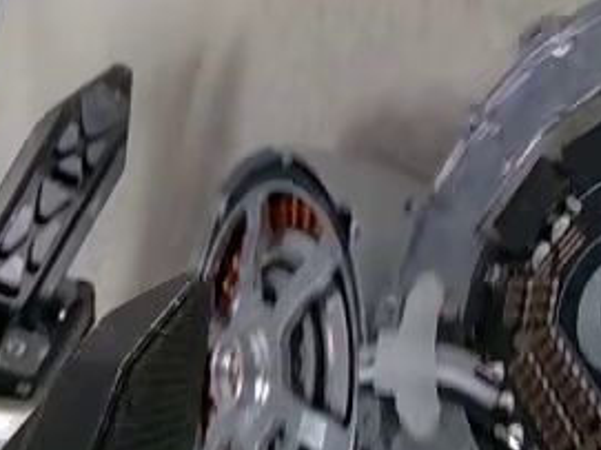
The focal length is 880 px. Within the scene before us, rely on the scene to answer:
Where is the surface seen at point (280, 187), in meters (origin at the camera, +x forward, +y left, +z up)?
(0.165, 0.003, 0.007)

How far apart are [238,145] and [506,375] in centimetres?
16.5

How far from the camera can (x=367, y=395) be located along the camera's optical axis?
5.15 inches

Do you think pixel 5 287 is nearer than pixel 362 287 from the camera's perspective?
No

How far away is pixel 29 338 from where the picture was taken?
0.257 metres

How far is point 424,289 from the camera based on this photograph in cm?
12.6

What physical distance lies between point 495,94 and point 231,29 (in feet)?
0.554

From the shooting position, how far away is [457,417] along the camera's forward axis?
4.70 inches

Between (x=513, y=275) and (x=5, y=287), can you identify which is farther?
(x=5, y=287)

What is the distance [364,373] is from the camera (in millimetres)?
131

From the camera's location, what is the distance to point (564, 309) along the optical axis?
11.1 centimetres

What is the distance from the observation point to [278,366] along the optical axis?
0.154 meters

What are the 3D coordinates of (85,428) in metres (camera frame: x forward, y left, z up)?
(0.075, 0.018, -0.017)

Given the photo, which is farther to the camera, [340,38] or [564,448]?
[340,38]

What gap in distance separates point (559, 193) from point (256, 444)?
72mm

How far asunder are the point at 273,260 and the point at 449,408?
53 mm

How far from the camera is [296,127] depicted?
23.7 cm

